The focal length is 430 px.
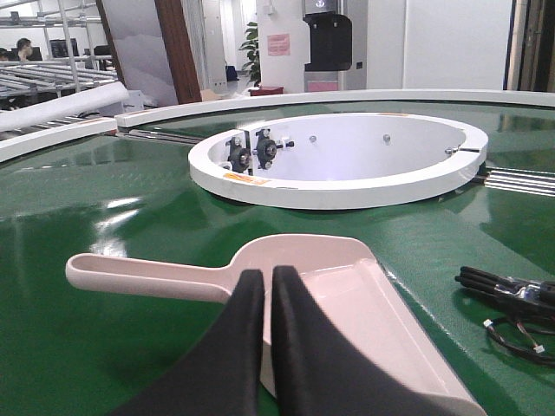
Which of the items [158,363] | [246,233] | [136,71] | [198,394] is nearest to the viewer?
[198,394]

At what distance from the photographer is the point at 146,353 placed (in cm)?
36.9

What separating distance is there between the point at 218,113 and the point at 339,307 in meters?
1.294

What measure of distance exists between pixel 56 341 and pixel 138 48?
1971 millimetres

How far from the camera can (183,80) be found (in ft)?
6.689

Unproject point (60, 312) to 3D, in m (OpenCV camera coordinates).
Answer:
(-0.208, 0.124, 0.432)

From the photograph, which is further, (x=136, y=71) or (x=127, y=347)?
(x=136, y=71)

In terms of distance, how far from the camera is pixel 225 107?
5.459ft

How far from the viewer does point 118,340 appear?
15.23 inches

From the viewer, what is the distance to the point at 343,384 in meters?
0.070

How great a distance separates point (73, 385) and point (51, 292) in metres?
0.160

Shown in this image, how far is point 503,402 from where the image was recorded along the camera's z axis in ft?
0.980

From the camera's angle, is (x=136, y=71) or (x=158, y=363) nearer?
(x=158, y=363)

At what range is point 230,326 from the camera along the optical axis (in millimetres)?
90

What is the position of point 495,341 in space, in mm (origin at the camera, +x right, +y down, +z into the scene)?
(190, 127, 358)

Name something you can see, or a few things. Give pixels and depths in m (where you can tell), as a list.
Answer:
- cable (512,303)
- dustpan (347,295): 0.421 m

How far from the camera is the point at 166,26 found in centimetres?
193.1

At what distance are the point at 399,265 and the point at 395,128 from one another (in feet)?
2.338
